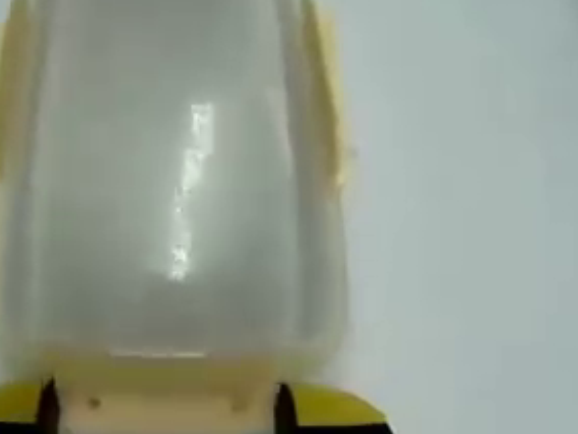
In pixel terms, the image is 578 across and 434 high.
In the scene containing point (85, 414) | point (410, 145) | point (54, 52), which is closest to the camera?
point (85, 414)

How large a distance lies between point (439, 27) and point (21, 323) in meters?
0.20

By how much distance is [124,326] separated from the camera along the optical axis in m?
0.12

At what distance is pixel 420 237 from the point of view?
0.15 m

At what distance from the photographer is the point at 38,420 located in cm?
7.5

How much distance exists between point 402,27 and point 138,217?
13.4 cm

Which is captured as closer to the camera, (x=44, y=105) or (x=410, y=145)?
(x=44, y=105)

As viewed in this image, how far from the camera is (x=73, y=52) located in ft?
0.43

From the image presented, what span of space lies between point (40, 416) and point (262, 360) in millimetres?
67

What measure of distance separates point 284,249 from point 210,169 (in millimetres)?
34

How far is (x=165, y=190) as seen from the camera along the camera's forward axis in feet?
0.42

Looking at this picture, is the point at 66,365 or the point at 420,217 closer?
the point at 66,365

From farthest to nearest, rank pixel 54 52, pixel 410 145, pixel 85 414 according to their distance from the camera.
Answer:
pixel 410 145 → pixel 54 52 → pixel 85 414

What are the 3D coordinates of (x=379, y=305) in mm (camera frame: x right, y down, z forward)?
(31, 29, 142)

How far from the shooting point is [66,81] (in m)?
0.13

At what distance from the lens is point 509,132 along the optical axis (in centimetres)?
17.7

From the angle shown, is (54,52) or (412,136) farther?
(412,136)

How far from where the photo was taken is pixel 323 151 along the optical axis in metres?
0.15

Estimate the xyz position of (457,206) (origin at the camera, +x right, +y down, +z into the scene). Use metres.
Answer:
(0.066, -0.003, 0.159)

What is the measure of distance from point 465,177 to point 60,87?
153 millimetres

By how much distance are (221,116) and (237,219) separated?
3.5 centimetres

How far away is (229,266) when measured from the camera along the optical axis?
5.12 inches

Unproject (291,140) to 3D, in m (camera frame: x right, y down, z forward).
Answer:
(0.001, -0.025, 0.145)
